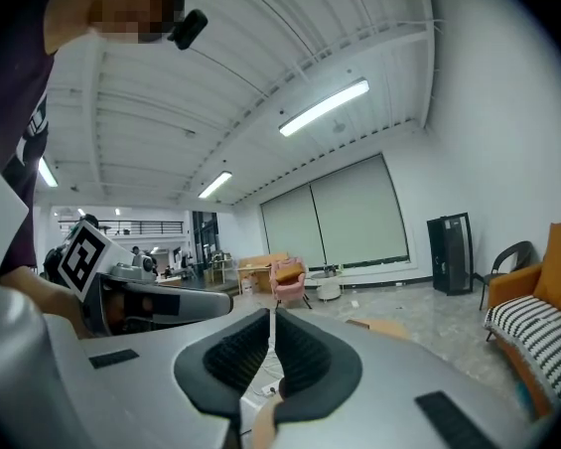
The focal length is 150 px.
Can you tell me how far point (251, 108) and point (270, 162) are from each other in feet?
4.740

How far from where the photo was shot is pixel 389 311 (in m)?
1.579

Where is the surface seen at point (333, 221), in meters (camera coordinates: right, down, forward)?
(1.246, -0.090, 3.473)

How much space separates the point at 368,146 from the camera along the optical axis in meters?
2.757

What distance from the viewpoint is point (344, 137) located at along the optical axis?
2744mm

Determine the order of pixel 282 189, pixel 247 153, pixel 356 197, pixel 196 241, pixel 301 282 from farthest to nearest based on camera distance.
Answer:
pixel 196 241, pixel 282 189, pixel 356 197, pixel 247 153, pixel 301 282

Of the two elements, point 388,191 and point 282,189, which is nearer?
point 388,191

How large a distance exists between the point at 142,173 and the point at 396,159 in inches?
198.03

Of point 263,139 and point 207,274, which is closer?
point 263,139

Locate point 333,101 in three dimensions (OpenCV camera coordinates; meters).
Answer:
(0.609, -1.419, 1.442)

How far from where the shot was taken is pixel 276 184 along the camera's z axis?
4228 millimetres

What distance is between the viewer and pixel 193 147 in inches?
87.41

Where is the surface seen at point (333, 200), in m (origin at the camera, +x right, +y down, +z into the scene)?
(1.252, -0.587, 3.486)

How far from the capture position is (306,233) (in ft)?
12.692

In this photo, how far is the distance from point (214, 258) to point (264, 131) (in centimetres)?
426.1

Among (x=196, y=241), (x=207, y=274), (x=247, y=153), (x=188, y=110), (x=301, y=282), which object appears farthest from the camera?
(x=196, y=241)

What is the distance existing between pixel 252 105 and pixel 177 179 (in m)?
2.349

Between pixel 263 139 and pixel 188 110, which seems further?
pixel 263 139

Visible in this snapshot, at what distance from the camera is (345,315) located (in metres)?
1.817

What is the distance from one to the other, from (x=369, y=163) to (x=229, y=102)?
293.0cm

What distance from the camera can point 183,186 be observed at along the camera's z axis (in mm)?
3292

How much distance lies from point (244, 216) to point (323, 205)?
103.77 inches

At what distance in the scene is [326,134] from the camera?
8.525 feet
